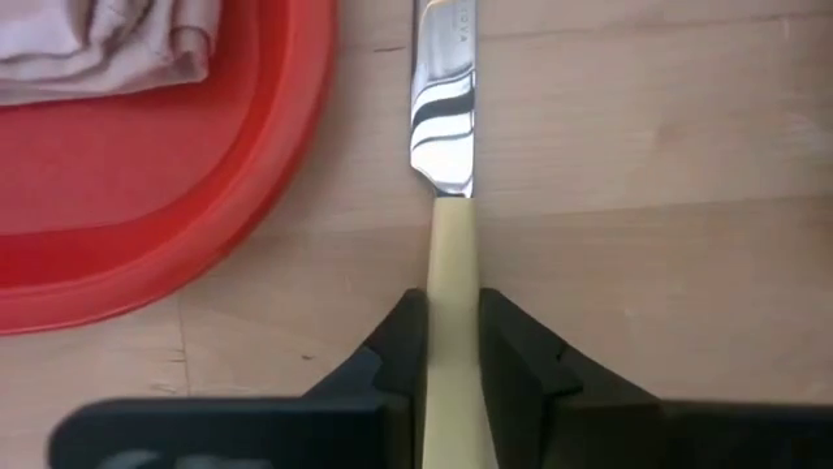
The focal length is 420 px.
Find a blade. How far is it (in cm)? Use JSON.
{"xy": [444, 86], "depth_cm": 9.7}
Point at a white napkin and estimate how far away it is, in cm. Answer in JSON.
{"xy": [85, 47], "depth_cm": 8.8}
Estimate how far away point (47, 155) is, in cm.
10.1
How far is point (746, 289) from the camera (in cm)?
10.5
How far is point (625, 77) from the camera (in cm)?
10.2
